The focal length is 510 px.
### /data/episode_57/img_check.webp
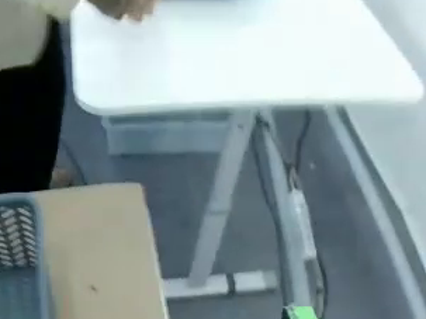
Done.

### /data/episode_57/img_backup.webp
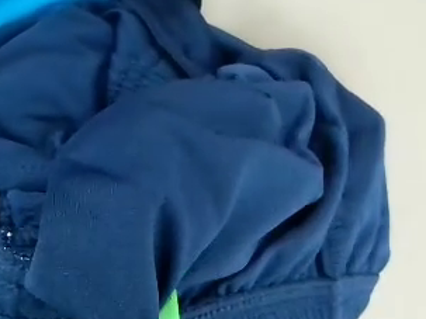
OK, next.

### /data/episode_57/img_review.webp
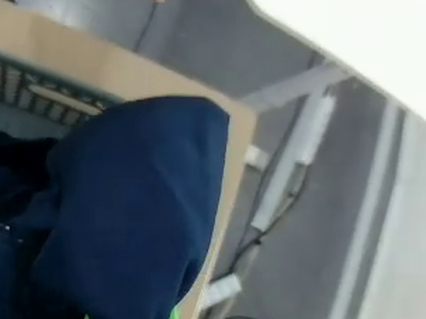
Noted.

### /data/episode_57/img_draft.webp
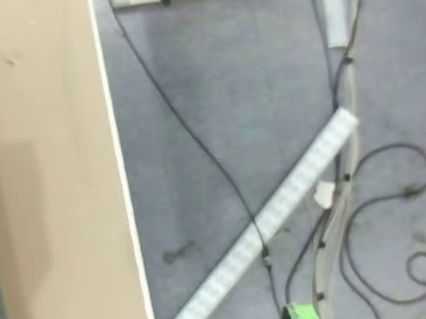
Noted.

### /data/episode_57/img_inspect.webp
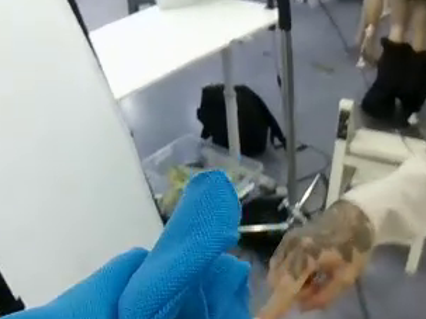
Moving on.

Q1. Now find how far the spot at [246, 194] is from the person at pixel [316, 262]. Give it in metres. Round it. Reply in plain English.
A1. The person at pixel [316, 262] and the spot at [246, 194] sit about 1.9 metres from each other.

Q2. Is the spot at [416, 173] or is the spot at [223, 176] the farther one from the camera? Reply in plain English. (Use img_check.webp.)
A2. Measured from the camera, the farther of the spot at [416, 173] and the spot at [223, 176] is the spot at [416, 173].

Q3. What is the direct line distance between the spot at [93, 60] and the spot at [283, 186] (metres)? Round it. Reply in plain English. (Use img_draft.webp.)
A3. The direct distance between the spot at [93, 60] and the spot at [283, 186] works out to 0.9 metres.

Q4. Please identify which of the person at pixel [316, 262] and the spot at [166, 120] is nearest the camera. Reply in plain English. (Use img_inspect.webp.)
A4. Of the person at pixel [316, 262] and the spot at [166, 120], nearest the camera position is the person at pixel [316, 262].

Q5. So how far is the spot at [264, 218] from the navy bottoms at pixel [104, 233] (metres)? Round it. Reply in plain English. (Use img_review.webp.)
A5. The vector from the spot at [264, 218] to the navy bottoms at pixel [104, 233] has a length of 1.5 metres.

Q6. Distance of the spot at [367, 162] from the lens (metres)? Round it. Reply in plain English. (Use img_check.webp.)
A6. The spot at [367, 162] appears at a camera distance of 1.9 metres.

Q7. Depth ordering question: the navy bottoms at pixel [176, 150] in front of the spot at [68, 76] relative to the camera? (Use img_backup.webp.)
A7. Yes.

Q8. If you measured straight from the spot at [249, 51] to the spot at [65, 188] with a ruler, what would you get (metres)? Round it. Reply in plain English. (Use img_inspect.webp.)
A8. The Euclidean distance from the spot at [249, 51] to the spot at [65, 188] measures 2.8 metres.

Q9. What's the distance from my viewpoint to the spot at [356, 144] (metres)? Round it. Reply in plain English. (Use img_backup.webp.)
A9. The spot at [356, 144] sits 0.2 metres from the camera.

